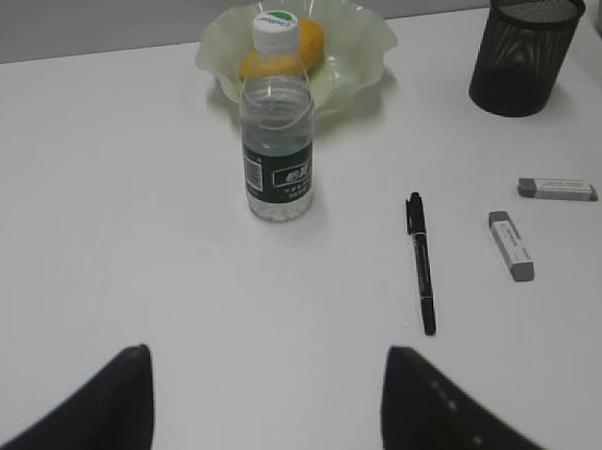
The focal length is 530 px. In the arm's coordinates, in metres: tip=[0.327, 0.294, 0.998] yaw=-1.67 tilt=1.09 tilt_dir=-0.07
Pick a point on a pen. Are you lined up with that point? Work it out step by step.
Pen: pixel (414, 205)
Going straight down, the gripper lands: below the picture
Gap right in the picture ≈ 0.125 m
Gap up in the picture ≈ 0.281 m
Picture right, in the arm's axes = (cos(yaw), sin(yaw)) = (cos(-1.67), sin(-1.67)) = (-0.099, -0.995)
Picture up, in the arm's axes = (-sin(yaw), cos(yaw)) = (0.995, -0.099)
Move = gap right × picture right + gap up × picture up = 0.125 × (-0.099, -0.995) + 0.281 × (0.995, -0.099) = (0.267, -0.152) m
New position = tip + move = (0.327, 0.294) + (0.267, -0.152) = (0.594, 0.142) m
Length of the move = √(0.267² + (-0.152)²) = 0.307 m
Lined up (within 0.02 m)? 0.307 ≥ 0.02, so no
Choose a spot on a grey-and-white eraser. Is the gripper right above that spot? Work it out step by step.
Grey-and-white eraser: pixel (504, 230)
Going straight down, the gripper lands: below the picture
Gap right in the picture ≈ 0.191 m
Gap up in the picture ≈ 0.247 m
Picture right, in the arm's axes = (cos(yaw), sin(yaw)) = (cos(-1.67), sin(-1.67)) = (-0.099, -0.995)
Picture up, in the arm's axes = (-sin(yaw), cos(yaw)) = (0.995, -0.099)
Move = gap right × picture right + gap up × picture up = 0.191 × (-0.099, -0.995) + 0.247 × (0.995, -0.099) = (0.227, -0.214) m
New position = tip + move = (0.327, 0.294) + (0.227, -0.214) = (0.554, 0.080) m
Length of the move = √(0.227² + (-0.214)²) = 0.312 m
Lined up (within 0.02 m)? 0.312 ≥ 0.02, so no
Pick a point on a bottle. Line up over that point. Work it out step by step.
Bottle: pixel (277, 108)
Going straight down, the gripper lands: below the picture
Gap right in the picture ≈ 0.007 m
Gap up in the picture ≈ 0.284 m
Picture right, in the arm's axes = (cos(yaw), sin(yaw)) = (cos(-1.67), sin(-1.67)) = (-0.099, -0.995)
Picture up, in the arm's axes = (-sin(yaw), cos(yaw)) = (0.995, -0.099)
Move = gap right × picture right + gap up × picture up = 0.007 × (-0.099, -0.995) + 0.284 × (0.995, -0.099) = (0.282, -0.035) m
New position = tip + move = (0.327, 0.294) + (0.282, -0.035) = (0.609, 0.259) m
Length of the move = √(0.282² + (-0.035)²) = 0.284 m
Lined up to begin with (within 0.02 m)? 0.284 ≥ 0.02, so no
